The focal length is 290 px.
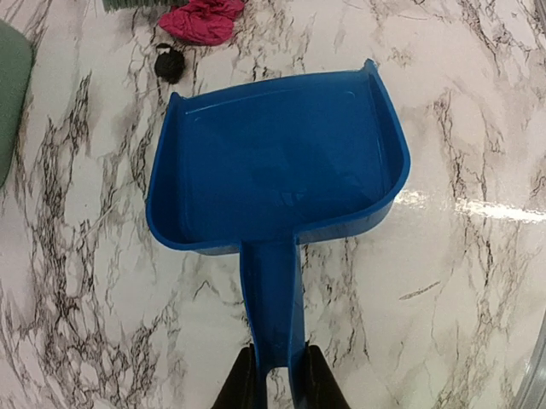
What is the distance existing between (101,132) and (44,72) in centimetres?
11.9

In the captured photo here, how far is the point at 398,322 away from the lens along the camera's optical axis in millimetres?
160

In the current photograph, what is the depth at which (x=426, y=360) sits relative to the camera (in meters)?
0.158

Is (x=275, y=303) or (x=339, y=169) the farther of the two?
(x=339, y=169)

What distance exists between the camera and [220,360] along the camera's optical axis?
172 mm

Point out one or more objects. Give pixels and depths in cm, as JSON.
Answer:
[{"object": "blue dustpan", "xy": [273, 162], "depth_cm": 13.5}]

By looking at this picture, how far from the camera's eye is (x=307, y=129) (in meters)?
0.135

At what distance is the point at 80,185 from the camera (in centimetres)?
18.4

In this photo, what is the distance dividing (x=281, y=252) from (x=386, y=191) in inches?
2.23

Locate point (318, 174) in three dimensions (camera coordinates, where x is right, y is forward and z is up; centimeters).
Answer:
(1.9, 13.1, 1.7)

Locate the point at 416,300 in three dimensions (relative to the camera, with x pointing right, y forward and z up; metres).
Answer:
(0.086, 0.159, -0.056)

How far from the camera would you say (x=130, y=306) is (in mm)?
179

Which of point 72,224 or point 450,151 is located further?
point 72,224

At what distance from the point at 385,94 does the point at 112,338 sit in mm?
245

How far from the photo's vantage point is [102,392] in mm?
185

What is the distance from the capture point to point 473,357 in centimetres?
15.4

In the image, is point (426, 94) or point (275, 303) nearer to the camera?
point (275, 303)

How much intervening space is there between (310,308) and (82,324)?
0.601ft
